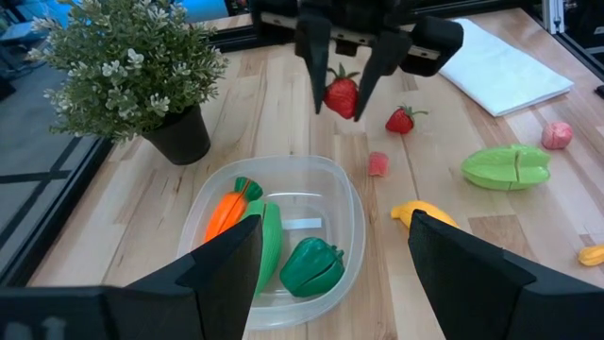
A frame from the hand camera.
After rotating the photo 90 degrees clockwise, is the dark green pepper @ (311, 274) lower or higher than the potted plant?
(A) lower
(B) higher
(A)
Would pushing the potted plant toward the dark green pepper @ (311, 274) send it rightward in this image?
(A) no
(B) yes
(B)
